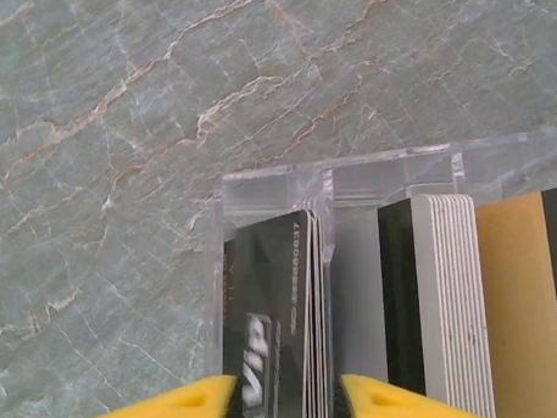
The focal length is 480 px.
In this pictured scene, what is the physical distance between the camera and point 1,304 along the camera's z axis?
195 millimetres

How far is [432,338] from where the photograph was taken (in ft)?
0.347

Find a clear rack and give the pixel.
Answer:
(405, 174)

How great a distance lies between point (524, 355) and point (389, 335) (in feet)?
0.102

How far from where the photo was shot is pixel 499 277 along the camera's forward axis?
0.378ft

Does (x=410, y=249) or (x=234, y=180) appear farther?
(x=234, y=180)

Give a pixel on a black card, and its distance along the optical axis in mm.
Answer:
(271, 332), 134 mm

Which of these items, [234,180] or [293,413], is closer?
[293,413]

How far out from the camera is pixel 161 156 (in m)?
0.197

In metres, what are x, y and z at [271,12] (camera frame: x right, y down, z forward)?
(-0.003, -0.084, 0.204)

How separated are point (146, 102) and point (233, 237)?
74 mm

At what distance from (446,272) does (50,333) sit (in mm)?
156

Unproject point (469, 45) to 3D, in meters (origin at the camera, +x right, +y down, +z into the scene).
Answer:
(0.075, -0.064, 0.184)

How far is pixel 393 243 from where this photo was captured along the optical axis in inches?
4.74

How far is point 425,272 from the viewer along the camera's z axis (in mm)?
110

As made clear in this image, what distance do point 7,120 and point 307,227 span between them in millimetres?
163

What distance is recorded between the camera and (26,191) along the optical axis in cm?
20.5

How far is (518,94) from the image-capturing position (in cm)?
17.6

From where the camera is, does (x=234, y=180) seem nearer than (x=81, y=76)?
Yes
